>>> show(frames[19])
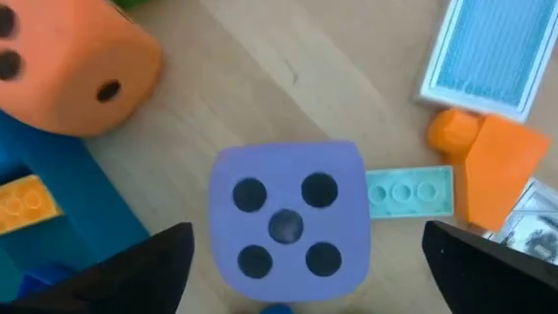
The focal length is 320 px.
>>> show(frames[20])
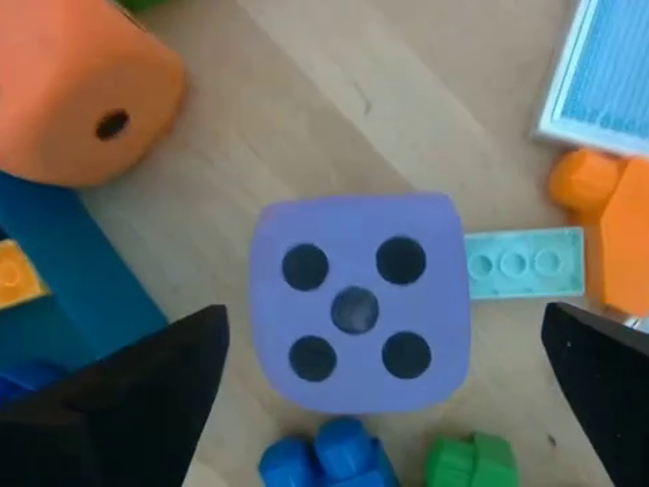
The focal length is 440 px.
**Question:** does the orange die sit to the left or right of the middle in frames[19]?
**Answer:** left

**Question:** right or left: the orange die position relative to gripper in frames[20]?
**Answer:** left

